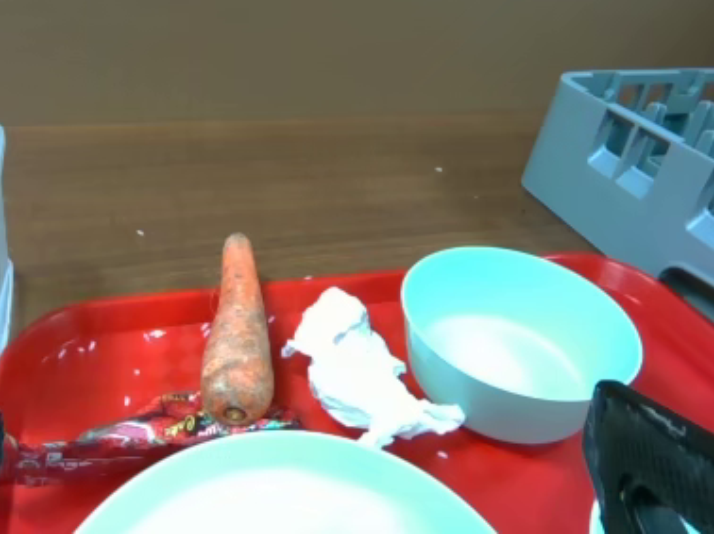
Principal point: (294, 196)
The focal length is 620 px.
What is the vector from the point where the gripper's fingertips close together to the tissue? Camera axes: x forward, y left, z up. Unit: inches.
(7.6, -1.3, -2.3)
Please determine the vector pointing from the gripper's fingertips to the carrot, with components in inches along the camera axes (x forward, y left, z up).
(7.4, 0.9, -1.9)
